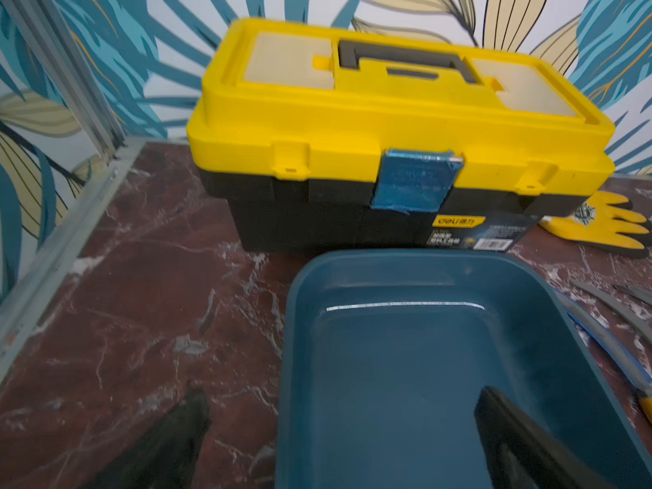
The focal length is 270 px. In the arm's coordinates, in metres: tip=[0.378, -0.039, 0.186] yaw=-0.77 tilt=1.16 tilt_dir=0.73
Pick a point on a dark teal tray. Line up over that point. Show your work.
Dark teal tray: pixel (409, 328)
Where the gripper would land: (309, 446)
Offset right in the image ≈ 0.098 m
Offset up in the image ≈ 0.097 m
Image right, in the arm's axes = (cos(yaw), sin(yaw)) = (cos(-0.77), sin(-0.77)) = (0.718, -0.696)
Image up, in the arm's axes = (-sin(yaw), cos(yaw)) = (0.696, 0.718)
Move = offset right × image right + offset up × image up = 0.098 × (0.718, -0.696) + 0.097 × (0.696, 0.718) = (0.138, 0.001) m
Target = tip + move = (0.378, -0.039) + (0.138, 0.001) = (0.516, -0.038) m
Length of the move = √(0.138² + 0.001²) = 0.138 m
Lined up before the move (within 0.02 m)? 0.138 ≥ 0.02, so no
